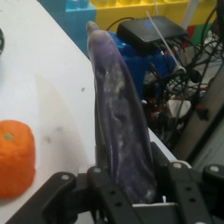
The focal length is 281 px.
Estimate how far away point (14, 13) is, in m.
0.53
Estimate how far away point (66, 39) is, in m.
0.49
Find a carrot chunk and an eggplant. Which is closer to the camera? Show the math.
Carrot chunk: pixel (4, 158), depth ≈ 22.9 cm
Eggplant: pixel (119, 121), depth ≈ 17.0 cm
Comparison: 17.0 < 22.9
Answer: eggplant
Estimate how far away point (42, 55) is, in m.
0.44
